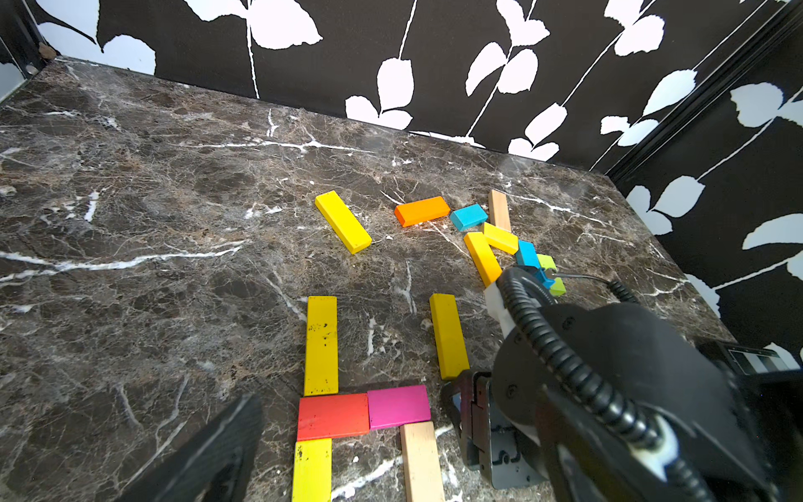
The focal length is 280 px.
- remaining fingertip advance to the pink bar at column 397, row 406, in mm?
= 107
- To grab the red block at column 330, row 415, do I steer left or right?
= left
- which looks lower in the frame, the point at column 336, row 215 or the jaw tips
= the jaw tips
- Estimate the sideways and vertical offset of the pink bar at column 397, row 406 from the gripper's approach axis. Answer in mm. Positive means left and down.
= -3, 158
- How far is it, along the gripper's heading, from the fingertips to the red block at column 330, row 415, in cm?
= 9.1
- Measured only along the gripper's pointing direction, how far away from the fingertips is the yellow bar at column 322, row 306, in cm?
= 17.3
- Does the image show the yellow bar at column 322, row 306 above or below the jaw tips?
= above
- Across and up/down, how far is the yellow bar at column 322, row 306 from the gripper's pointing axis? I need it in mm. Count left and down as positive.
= 75, 99
